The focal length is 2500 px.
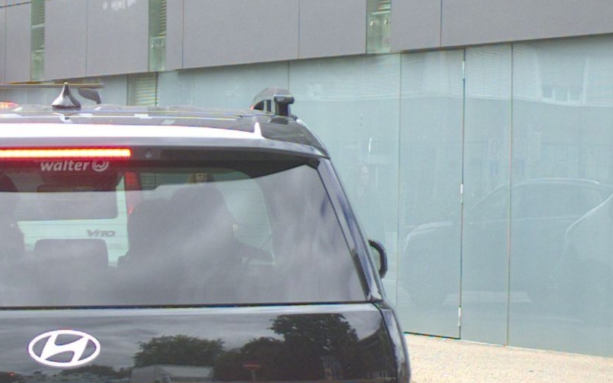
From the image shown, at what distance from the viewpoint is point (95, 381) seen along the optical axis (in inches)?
231

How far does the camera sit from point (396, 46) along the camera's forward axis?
82.6 feet

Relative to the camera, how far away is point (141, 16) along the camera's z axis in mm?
30912

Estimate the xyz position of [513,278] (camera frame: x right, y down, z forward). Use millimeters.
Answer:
(1916, 805, 23182)

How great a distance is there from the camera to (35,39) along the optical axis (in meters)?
34.4

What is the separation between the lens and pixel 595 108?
21.9 metres

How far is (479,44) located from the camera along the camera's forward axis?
77.1 ft

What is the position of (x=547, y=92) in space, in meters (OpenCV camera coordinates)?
(2.18, -0.90, 22.66)

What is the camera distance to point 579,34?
72.3 feet

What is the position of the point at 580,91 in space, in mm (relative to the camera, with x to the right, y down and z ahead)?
(2419, -880, 22107)

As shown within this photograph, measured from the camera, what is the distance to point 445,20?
78.8ft

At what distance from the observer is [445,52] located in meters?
24.2
